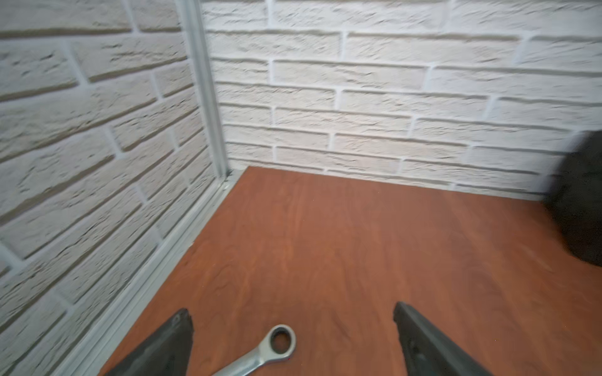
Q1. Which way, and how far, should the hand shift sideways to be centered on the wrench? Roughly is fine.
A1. left by 4 centimetres

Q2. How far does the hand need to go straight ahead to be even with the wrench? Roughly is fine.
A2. 8 centimetres

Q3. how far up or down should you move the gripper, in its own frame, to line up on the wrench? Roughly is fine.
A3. down by 19 centimetres

